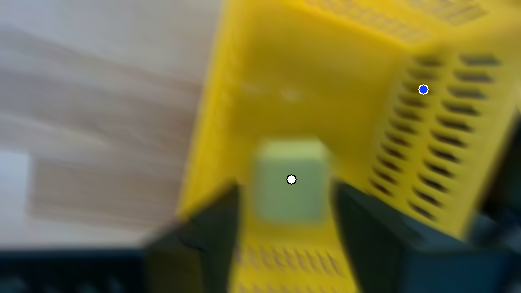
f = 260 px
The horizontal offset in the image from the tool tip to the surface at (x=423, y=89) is 2.8 inches to the right.
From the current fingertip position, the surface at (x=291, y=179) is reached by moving 0.0 inches to the left, 0.2 inches up and 0.1 inches forward.
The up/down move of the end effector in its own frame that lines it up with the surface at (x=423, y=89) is 1.4 inches up.
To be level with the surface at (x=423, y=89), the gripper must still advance 1.7 inches.
